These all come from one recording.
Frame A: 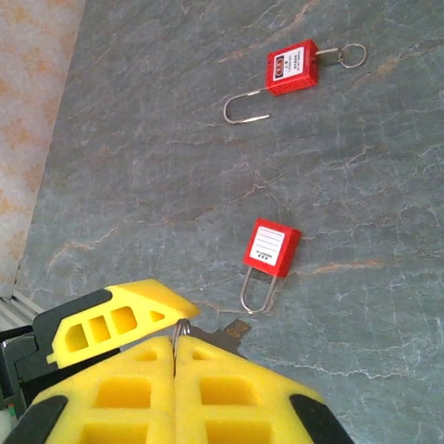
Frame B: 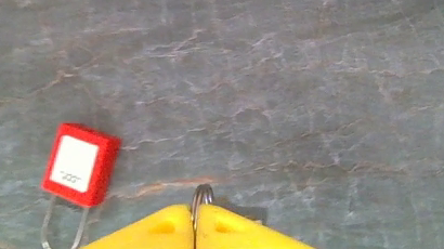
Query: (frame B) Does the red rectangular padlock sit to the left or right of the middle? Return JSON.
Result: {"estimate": "left"}
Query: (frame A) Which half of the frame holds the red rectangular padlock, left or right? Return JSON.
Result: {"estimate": "right"}
